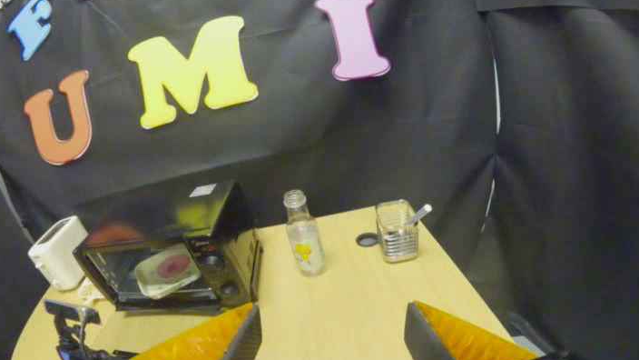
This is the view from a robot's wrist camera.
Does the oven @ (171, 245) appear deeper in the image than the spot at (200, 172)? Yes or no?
no
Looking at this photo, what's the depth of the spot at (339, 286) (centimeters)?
Roughly 52.7 cm.
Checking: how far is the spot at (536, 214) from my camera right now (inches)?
28.3 in or so.
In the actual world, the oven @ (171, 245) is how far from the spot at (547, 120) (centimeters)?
roughly 95.2 cm
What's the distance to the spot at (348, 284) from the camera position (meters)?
Approximately 0.528 m.
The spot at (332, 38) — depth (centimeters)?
72.3 cm, roughly.
